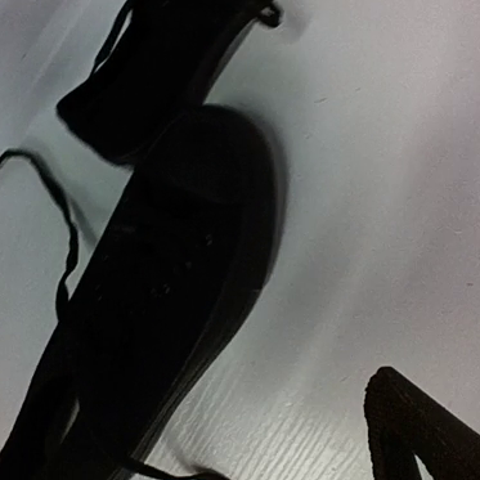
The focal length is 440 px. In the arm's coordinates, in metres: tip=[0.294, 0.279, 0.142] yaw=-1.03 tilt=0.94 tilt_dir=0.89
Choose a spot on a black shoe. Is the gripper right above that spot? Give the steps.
Black shoe: pixel (192, 7)
Where the gripper would land: (293, 367)
Offset right in the picture ≈ -0.030 m
Offset up in the picture ≈ 0.200 m
Picture right, in the arm's axes = (cos(yaw), sin(yaw)) = (cos(-1.03), sin(-1.03)) = (0.515, -0.857)
Picture up, in the arm's axes = (-sin(yaw), cos(yaw)) = (0.857, 0.515)
Move = offset right * picture right + offset up * picture up = -0.030 * (0.515, -0.857) + 0.200 * (0.857, 0.515) = (0.156, 0.129) m
Goal = tip + move = (0.294, 0.279) + (0.156, 0.129) = (0.450, 0.408) m
Distance to move = sqrt(0.156^2 + 0.129^2) = 0.202 m
Lined up (within 0.02 m)? 0.202 >= 0.02, so no
